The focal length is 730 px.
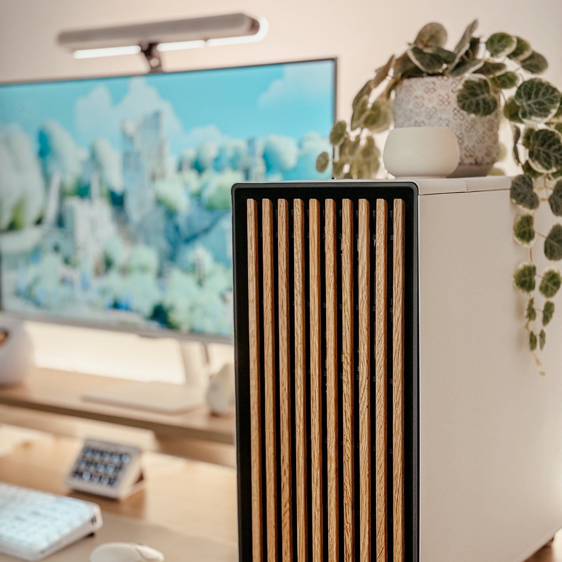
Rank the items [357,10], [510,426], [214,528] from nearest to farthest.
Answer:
[510,426] < [214,528] < [357,10]

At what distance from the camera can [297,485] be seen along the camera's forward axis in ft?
2.52

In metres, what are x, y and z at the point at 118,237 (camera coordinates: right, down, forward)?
(-0.33, -0.09, 1.48)

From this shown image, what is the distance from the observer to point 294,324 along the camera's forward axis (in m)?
0.75

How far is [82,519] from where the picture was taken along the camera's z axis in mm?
1120

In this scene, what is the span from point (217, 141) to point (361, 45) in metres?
0.35

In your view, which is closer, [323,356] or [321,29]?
[323,356]

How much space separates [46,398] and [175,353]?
1.14ft

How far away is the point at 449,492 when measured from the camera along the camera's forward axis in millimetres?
771

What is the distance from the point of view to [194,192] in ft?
4.51

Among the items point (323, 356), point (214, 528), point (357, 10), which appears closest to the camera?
point (323, 356)

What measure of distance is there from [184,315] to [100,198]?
1.01 ft

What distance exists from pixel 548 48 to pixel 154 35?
73 cm

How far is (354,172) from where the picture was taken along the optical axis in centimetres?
102

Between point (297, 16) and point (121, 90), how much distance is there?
1.26ft

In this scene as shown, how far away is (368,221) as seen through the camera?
27.4 inches

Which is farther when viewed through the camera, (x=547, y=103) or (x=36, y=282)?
(x=36, y=282)

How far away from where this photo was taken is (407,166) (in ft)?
2.69

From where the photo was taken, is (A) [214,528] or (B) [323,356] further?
(A) [214,528]

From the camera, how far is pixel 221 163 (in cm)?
134

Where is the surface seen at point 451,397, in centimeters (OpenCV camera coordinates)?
(18, 12, 76)

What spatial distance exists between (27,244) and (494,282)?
3.71 ft

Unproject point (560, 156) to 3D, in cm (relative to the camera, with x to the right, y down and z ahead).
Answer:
(32, -15, 85)
